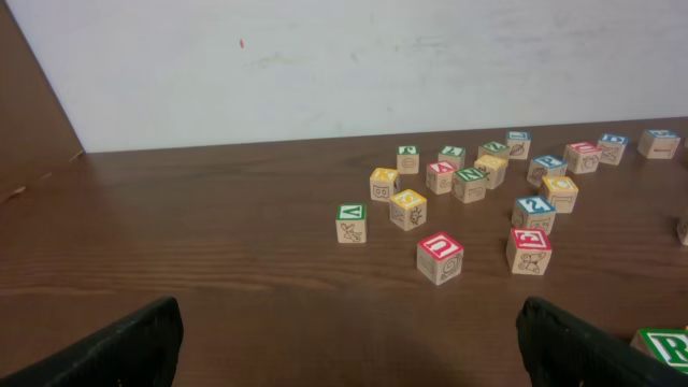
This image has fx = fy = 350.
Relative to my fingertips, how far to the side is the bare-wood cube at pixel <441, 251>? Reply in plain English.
For the fingers to line up with the bare-wood cube at pixel <441, 251>, the hand should shift 8.3 cm to the right.
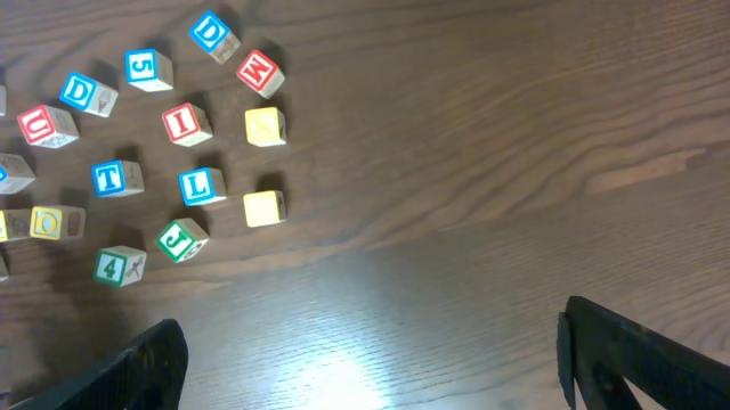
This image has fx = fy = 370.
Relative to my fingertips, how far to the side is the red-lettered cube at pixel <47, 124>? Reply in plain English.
For the fingers to line up with the red-lettered cube at pixel <47, 124>, the hand should shift 30.5 cm to the left.
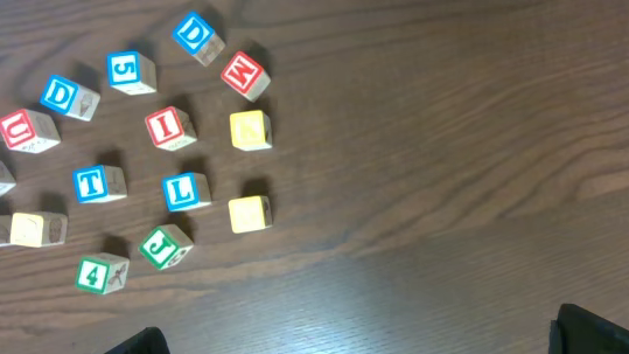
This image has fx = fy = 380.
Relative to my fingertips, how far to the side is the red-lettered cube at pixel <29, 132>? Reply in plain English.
For the fingers to line up with the red-lettered cube at pixel <29, 132>, the hand should shift 30.3 cm to the left.
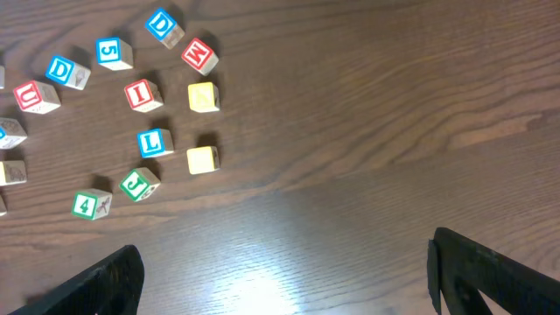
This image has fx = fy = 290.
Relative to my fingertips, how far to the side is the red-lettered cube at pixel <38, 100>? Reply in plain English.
For the fingers to line up with the red-lettered cube at pixel <38, 100>, the hand should shift 30.3 cm to the left.
